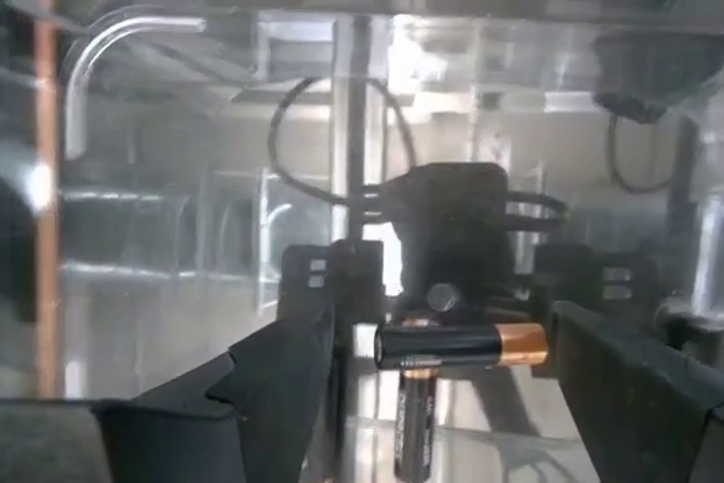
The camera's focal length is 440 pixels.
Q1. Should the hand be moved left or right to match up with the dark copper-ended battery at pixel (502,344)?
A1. Right

